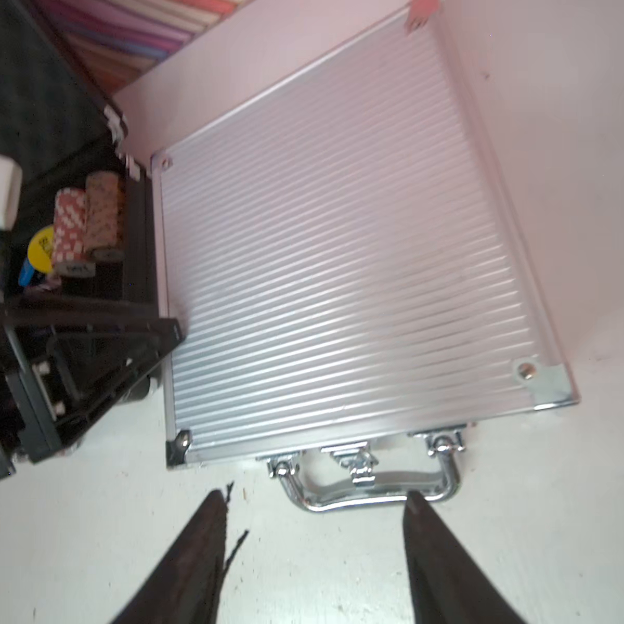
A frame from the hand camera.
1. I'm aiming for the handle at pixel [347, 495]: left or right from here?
Right
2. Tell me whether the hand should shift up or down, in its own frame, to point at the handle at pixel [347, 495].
Down
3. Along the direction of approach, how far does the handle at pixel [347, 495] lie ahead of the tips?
9.0 centimetres
